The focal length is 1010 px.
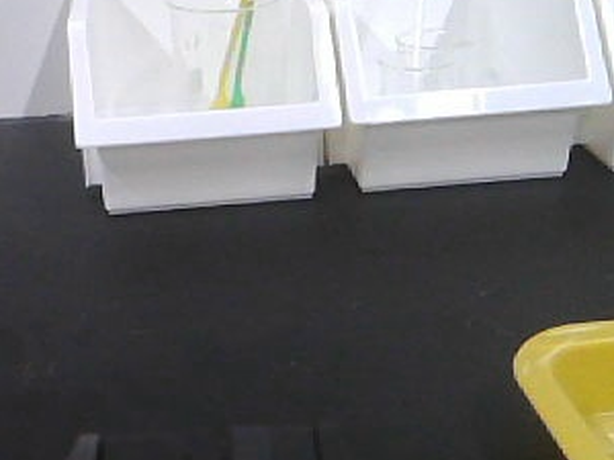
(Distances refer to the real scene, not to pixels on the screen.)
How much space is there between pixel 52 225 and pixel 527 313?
11.20 inches

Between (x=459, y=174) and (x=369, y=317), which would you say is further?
(x=459, y=174)

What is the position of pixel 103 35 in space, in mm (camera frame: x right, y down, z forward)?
(-138, -132, 676)

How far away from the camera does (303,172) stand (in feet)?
2.064

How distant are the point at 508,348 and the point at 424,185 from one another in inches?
7.51

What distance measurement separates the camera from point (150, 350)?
48.0 centimetres

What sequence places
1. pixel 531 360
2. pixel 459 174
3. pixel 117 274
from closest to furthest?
pixel 531 360
pixel 117 274
pixel 459 174

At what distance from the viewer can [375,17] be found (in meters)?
0.808

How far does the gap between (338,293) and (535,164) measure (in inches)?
7.60

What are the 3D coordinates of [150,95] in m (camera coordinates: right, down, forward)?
(-0.117, -0.101, 0.751)

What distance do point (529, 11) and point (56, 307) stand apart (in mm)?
382

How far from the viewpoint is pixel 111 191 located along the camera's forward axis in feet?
2.003

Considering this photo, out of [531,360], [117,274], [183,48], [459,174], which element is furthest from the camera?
[183,48]

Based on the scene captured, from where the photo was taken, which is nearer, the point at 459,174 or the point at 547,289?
the point at 547,289

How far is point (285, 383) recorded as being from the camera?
0.455 m

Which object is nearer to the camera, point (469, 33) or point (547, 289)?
point (547, 289)

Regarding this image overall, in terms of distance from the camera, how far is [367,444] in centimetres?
41.4

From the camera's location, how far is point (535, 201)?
0.632 metres

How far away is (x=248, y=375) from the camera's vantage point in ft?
1.515

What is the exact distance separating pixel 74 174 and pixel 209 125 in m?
0.143

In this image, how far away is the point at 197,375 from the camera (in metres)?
0.462

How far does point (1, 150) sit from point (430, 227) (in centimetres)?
33.1

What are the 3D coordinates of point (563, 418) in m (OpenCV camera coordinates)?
(0.092, 0.068, 0.377)
